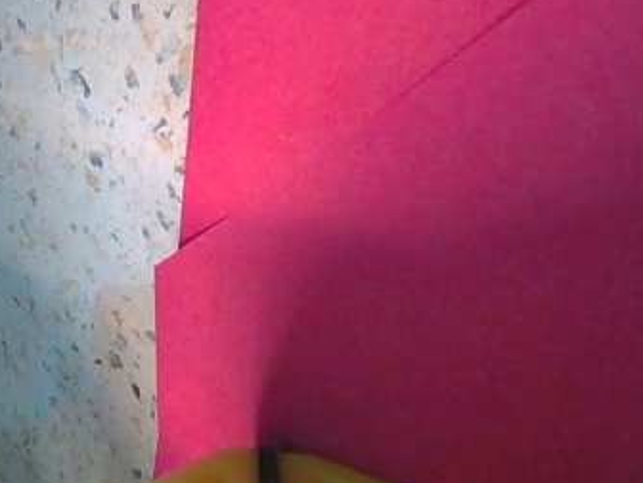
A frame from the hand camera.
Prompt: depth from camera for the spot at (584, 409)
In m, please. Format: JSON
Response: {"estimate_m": 0.064}

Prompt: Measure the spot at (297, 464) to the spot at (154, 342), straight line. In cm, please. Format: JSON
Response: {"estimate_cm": 3.1}

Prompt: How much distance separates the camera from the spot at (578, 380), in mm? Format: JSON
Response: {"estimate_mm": 64}

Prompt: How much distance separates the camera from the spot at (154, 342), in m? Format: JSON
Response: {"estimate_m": 0.105}

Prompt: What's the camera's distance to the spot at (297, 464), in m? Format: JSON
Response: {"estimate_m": 0.085}

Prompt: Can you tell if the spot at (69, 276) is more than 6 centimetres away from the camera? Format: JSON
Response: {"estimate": true}

